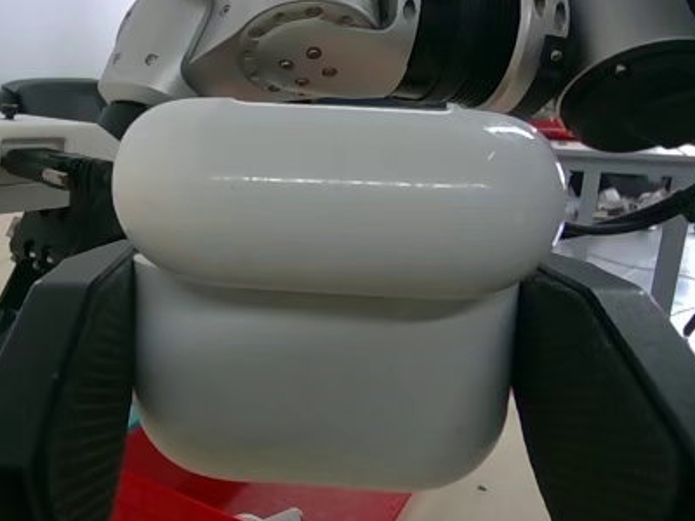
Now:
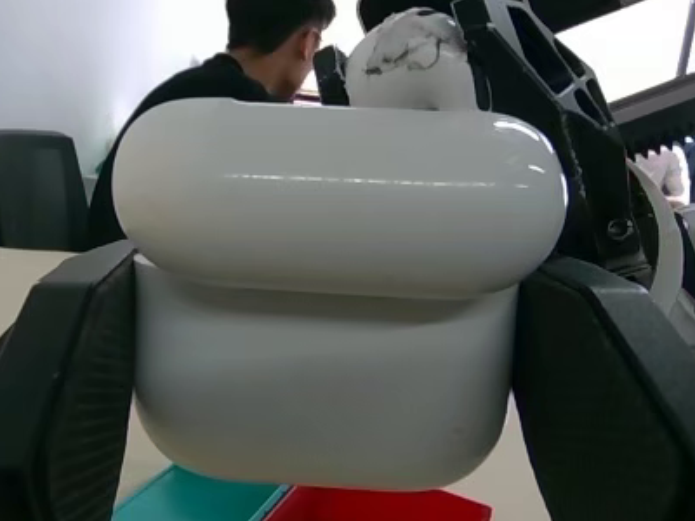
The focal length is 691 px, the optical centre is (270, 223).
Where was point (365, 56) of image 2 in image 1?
moved
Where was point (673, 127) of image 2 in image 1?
moved
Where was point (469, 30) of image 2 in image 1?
moved
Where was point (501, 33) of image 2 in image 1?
moved
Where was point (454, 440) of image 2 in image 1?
on the gripper
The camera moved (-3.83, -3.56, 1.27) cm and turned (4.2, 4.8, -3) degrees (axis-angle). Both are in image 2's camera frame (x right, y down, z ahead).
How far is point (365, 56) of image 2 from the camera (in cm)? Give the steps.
In image 1: it moved, so can't triangulate
Depth by eye ≈ 12.0 cm
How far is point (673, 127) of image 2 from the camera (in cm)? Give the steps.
In image 1: it moved, so can't triangulate
Depth by eye ≈ 15.6 cm
